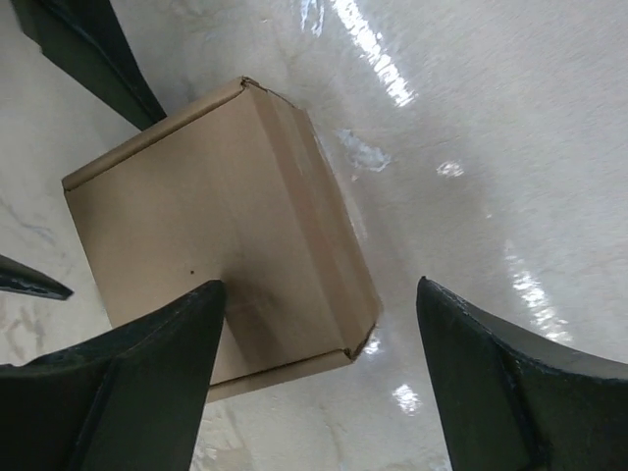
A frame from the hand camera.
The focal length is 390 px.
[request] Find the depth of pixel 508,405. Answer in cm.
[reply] 7.5 centimetres
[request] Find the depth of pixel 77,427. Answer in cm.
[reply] 6.2 centimetres
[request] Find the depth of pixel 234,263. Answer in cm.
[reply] 14.9 centimetres
